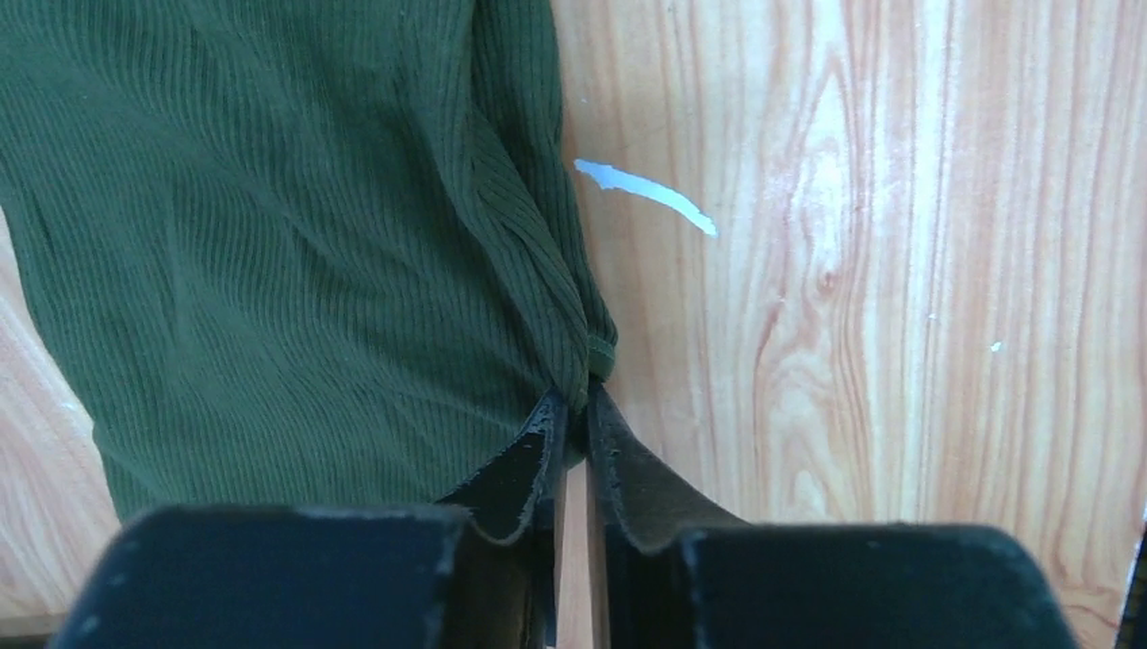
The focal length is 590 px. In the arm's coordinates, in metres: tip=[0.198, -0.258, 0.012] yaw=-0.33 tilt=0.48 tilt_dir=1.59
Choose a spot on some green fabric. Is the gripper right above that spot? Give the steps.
Green fabric: at (317, 304)
Spot straight below the gripper: (579, 396)
Error right in the image ≈ -0.062 m
Error up in the image ≈ 0.024 m
Image right, in the arm's axes = (cos(yaw), sin(yaw)) = (cos(-0.33), sin(-0.33)) = (0.946, -0.324)
Image up, in the arm's axes = (-sin(yaw), cos(yaw)) = (0.324, 0.946)
Move = error right · image right + error up · image up = -0.062 · (0.946, -0.324) + 0.024 · (0.324, 0.946) = (-0.051, 0.043) m
Goal = tip + move = (0.198, -0.258) + (-0.051, 0.043) = (0.147, -0.215) m
Length of the move = √((-0.051)² + 0.043²) = 0.067 m
Lined up (within 0.02 m)? 0.067 ≥ 0.02, so no
